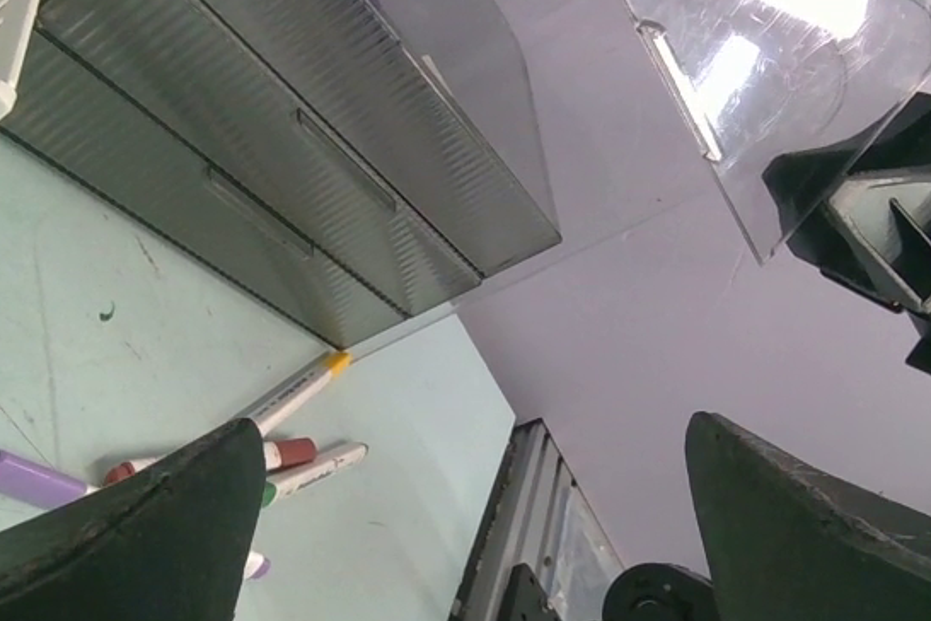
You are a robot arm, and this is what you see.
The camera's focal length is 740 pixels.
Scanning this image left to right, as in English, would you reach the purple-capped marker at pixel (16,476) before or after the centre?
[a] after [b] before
b
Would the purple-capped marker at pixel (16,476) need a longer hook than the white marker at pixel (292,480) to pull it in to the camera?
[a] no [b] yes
a
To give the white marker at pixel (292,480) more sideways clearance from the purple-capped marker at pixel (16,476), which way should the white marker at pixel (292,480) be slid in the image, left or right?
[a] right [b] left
a
